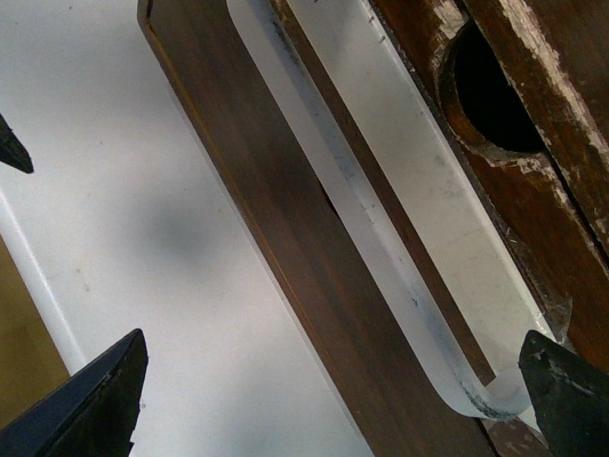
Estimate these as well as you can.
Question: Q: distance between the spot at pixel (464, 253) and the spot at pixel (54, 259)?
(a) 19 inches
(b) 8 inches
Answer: (b) 8 inches

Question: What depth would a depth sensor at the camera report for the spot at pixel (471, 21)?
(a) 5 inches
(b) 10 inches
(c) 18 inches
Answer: (a) 5 inches

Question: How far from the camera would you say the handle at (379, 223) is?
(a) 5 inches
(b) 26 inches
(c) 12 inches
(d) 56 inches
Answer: (a) 5 inches

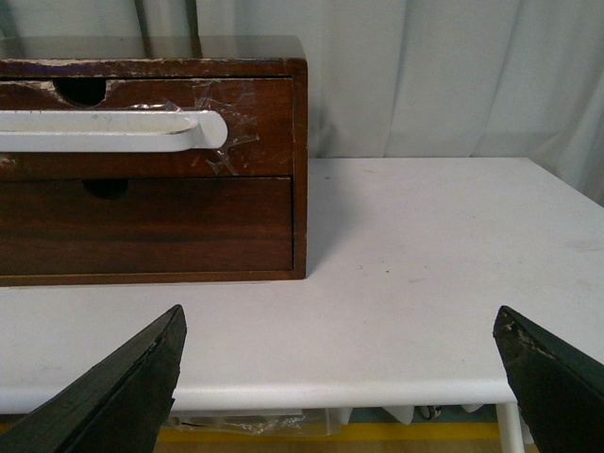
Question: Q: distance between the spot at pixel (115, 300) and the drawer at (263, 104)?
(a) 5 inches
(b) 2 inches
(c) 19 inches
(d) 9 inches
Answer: (d) 9 inches

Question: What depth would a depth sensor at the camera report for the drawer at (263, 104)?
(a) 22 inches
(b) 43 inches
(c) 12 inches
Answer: (c) 12 inches

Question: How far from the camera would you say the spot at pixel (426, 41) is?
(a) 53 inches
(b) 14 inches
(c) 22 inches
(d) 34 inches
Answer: (c) 22 inches

